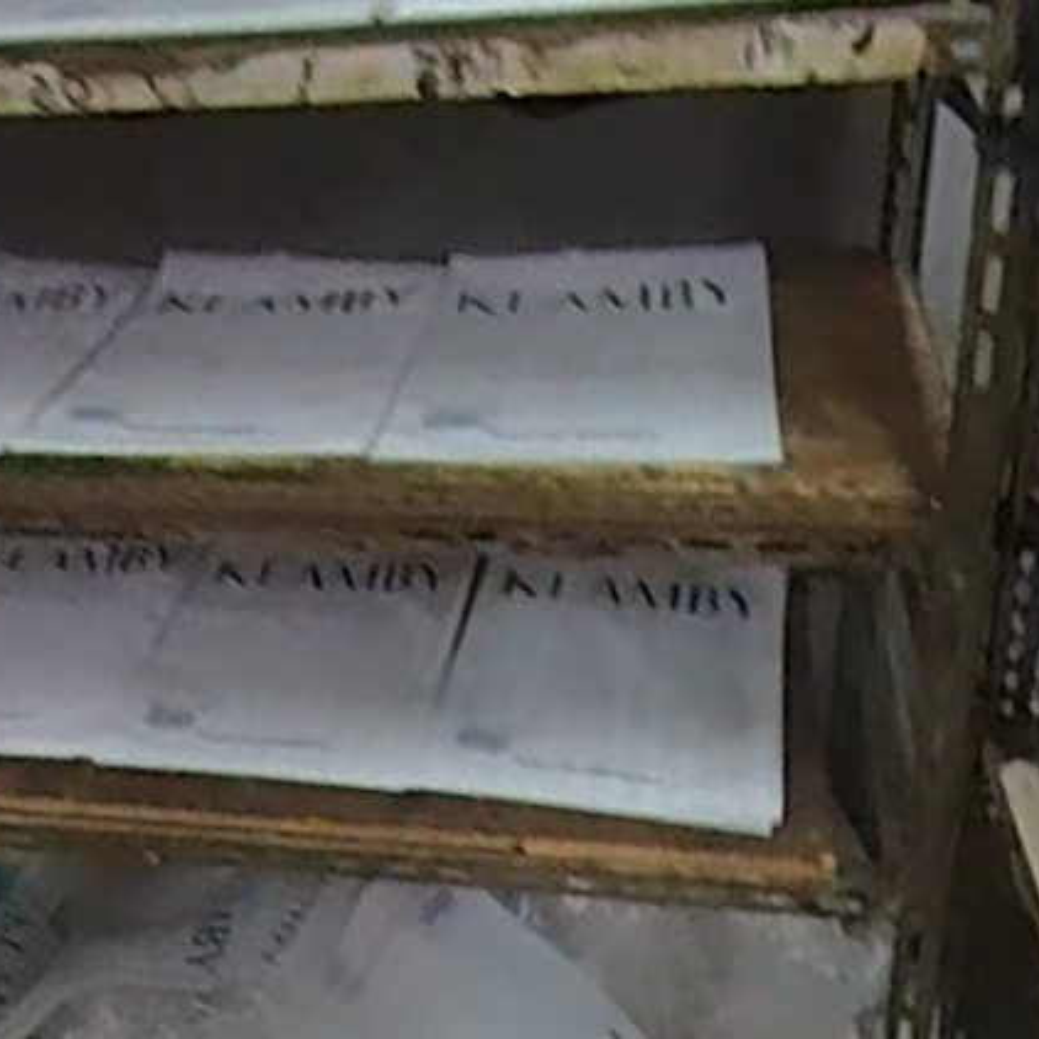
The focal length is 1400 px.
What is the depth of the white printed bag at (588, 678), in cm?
130.8
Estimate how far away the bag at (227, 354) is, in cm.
126.4
